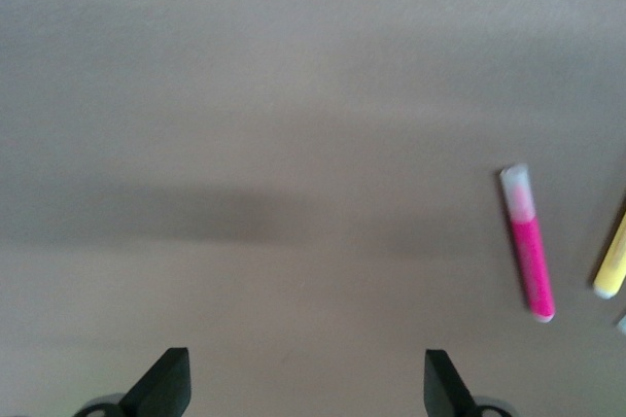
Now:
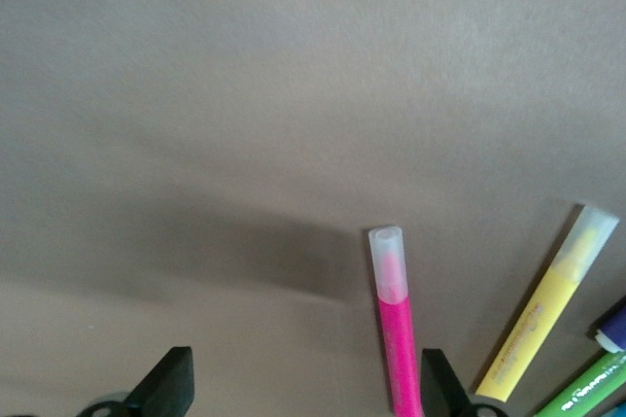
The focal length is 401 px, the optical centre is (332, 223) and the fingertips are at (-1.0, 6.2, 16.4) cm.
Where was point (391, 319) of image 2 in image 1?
[524, 235]
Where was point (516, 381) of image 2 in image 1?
out of view
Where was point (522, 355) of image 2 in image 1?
out of view
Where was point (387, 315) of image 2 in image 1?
[520, 232]
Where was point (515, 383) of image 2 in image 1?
out of view
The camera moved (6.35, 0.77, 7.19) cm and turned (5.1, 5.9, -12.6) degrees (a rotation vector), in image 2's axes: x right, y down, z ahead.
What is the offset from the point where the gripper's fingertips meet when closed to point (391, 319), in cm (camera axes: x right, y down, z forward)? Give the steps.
Same point in image 1: (524, 235)
Lens distortion: small
With the camera's turn undone = (524, 235) rotated by (-5.1, -5.9, 12.6) degrees = (467, 305)
Disparity in x = 467 - 391 = 76 px
Pixels from centre = 467 - 332 = 135 px
Depth = (focal length * move right - pixels from centre * move ahead) / disparity = (401 * 6.35 - 135 * 7.19) / 76 = (2546.35 - 970.65) / 76 = 1575.7 / 76 = 20.7 cm
Right of the camera = (x - centre x) * depth / focal length = (391 - 332) * 20.7 / 401 = 3.0 cm
Down from the camera = (y - centre y) * depth / focal length = (319 - 223) * 20.7 / 401 = 5.0 cm
From the fingertips = (right, down, depth) - fingertips = (3.0, 5.0, 20.7) - (-1.0, 6.2, 16.4) = (4.0, -1.2, 4.3) cm
Between the fingers? no
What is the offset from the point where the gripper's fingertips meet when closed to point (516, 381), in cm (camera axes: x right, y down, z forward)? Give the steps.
Same point in image 1: out of view, so can't triangulate
Depth ≈ 21.9 cm
Right of the camera ≈ 10.2 cm
Down from the camera ≈ 8.7 cm
From the fingertips = (right, down, depth) - fingertips = (10.2, 8.7, 21.9) - (-1.0, 6.2, 16.4) = (11.2, 2.5, 5.5) cm
Between the fingers? no
